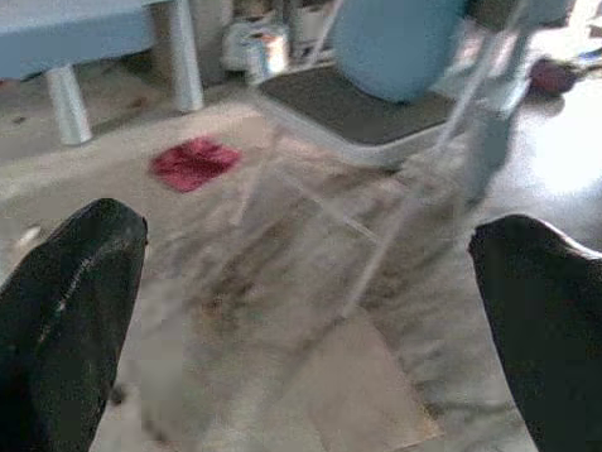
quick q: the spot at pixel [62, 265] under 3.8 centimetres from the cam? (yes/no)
No

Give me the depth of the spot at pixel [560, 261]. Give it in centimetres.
Its depth is about 8.2 centimetres.

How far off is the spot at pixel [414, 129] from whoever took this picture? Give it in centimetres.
Its depth is about 98.5 centimetres.

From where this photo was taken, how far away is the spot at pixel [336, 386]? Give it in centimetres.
The camera is 102.3 centimetres from the spot at pixel [336, 386].

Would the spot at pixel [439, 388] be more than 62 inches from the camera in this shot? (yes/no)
No

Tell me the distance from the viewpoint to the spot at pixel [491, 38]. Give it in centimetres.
Looks like 95.7 centimetres.

